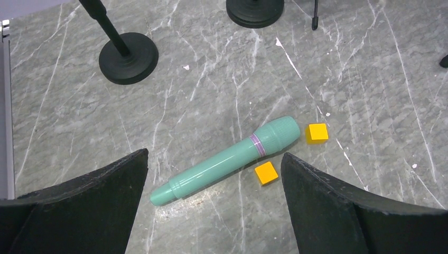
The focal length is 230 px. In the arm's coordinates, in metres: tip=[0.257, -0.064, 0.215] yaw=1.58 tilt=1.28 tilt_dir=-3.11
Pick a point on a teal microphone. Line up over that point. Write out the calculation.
Teal microphone: at (276, 135)
Spot straight below the gripper: (227, 193)
Error right in the picture: about 0.071 m
Error up in the picture: about 0.073 m
Picture right, in the arm's axes = (cos(yaw), sin(yaw)) = (cos(1.58), sin(1.58)) = (-0.009, 1.000)
Picture up, in the arm's axes = (-sin(yaw), cos(yaw)) = (-1.000, -0.009)
Move = error right * picture right + error up * picture up = 0.071 * (-0.009, 1.000) + 0.073 * (-1.000, -0.009) = (-0.074, 0.070) m
Target = tip + move = (0.257, -0.064) + (-0.074, 0.070) = (0.183, 0.006) m
Distance to move = sqrt((-0.074)^2 + 0.070^2) = 0.102 m
Lined up before moving (within 0.02 m)? 0.102 >= 0.02, so no
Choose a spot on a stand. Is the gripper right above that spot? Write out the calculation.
Stand: at (254, 13)
Spot straight below the gripper: (227, 193)
Error right in the picture: about 0.051 m
Error up in the picture: about 0.331 m
Picture right, in the arm's axes = (cos(yaw), sin(yaw)) = (cos(1.58), sin(1.58)) = (-0.009, 1.000)
Picture up, in the arm's axes = (-sin(yaw), cos(yaw)) = (-1.000, -0.009)
Move = error right * picture right + error up * picture up = 0.051 * (-0.009, 1.000) + 0.331 * (-1.000, -0.009) = (-0.331, 0.048) m
Target = tip + move = (0.257, -0.064) + (-0.331, 0.048) = (-0.074, -0.016) m
Distance to move = sqrt((-0.331)^2 + 0.048^2) = 0.334 m
Lined up (within 0.02 m)? 0.334 >= 0.02, so no
